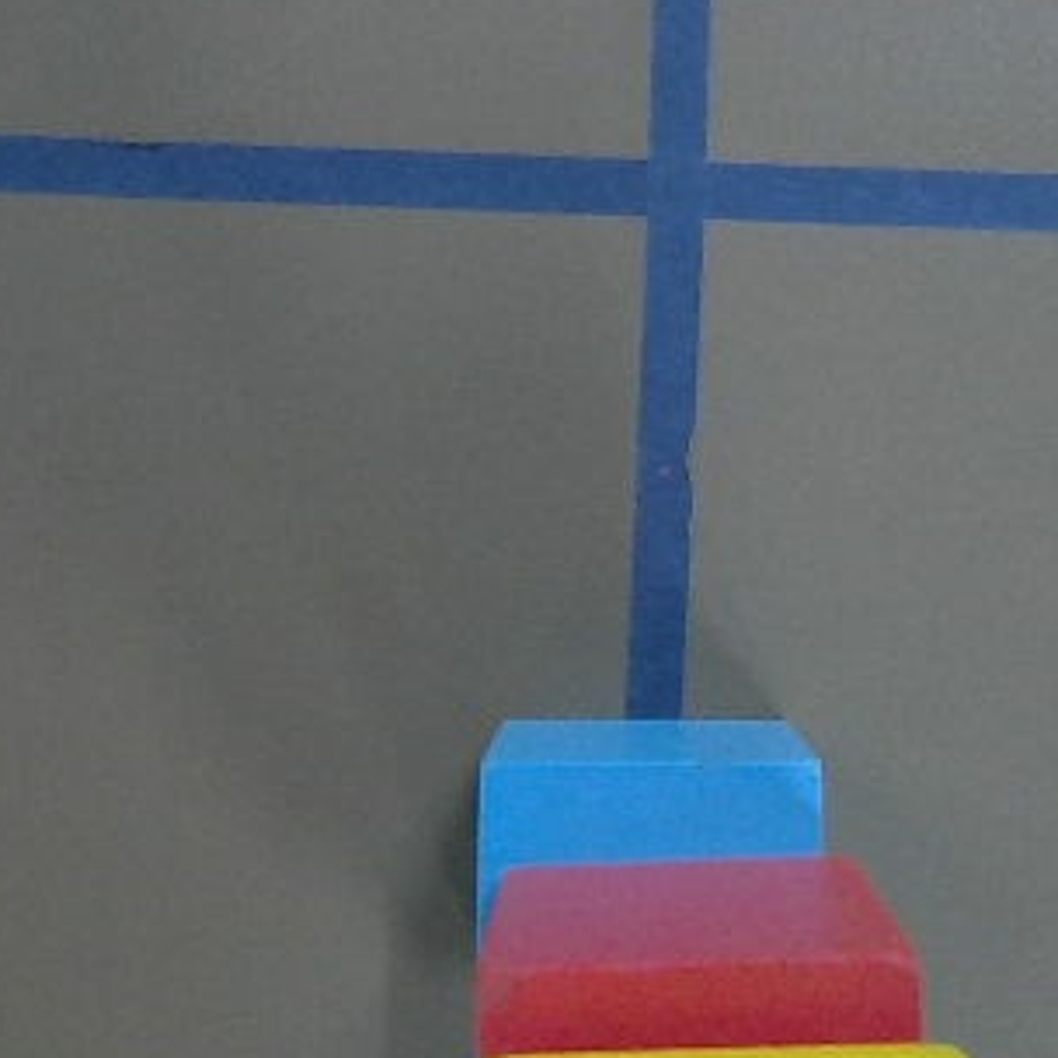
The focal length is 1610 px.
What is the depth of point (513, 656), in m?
0.28
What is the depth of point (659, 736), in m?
0.25
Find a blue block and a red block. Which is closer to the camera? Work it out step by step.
Blue block: at (575, 791), depth: about 22.4 cm
Red block: at (732, 951), depth: about 18.7 cm
Depths: 18.7 < 22.4
Closer: red block
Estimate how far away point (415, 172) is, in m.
0.28
